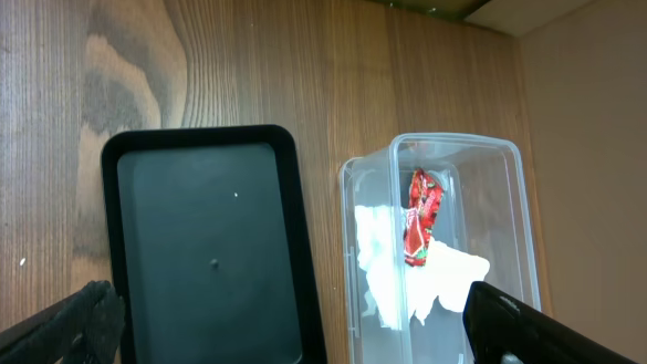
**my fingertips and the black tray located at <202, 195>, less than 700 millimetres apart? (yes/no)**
yes

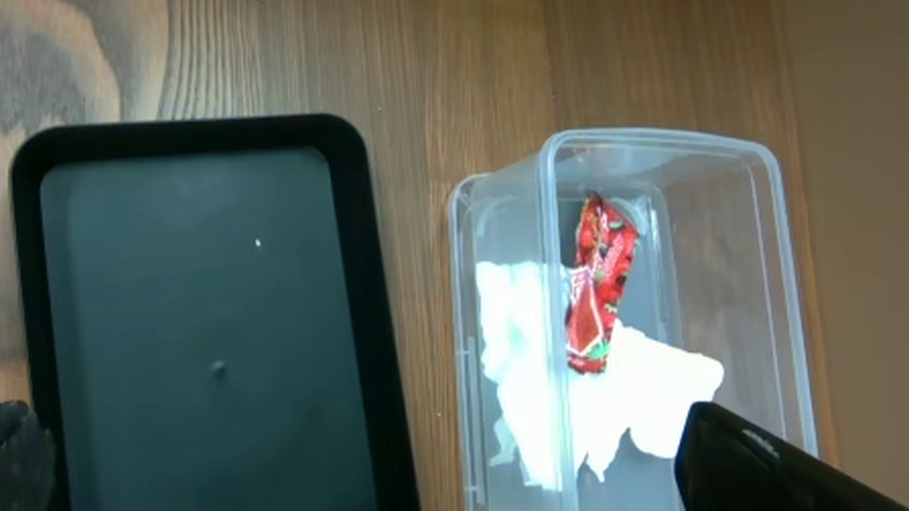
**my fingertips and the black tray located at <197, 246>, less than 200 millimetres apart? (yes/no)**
no

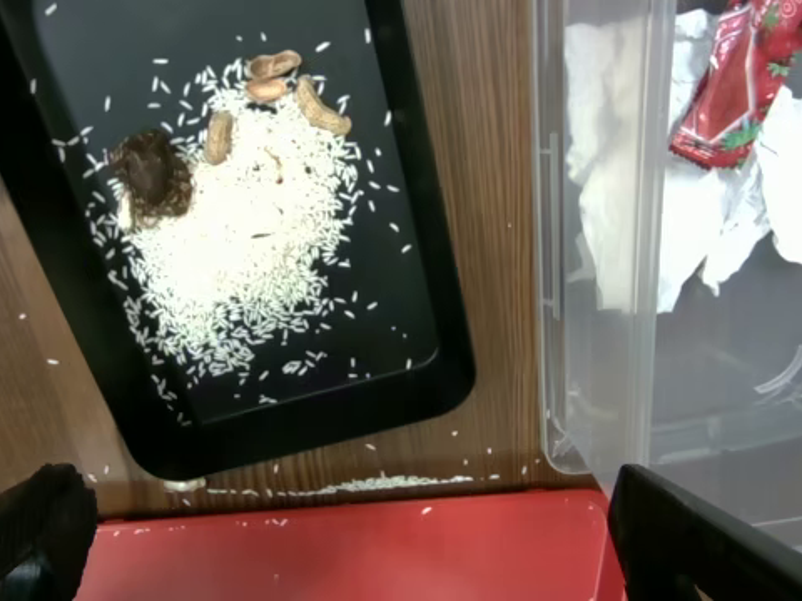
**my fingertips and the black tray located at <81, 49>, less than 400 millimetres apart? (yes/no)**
yes

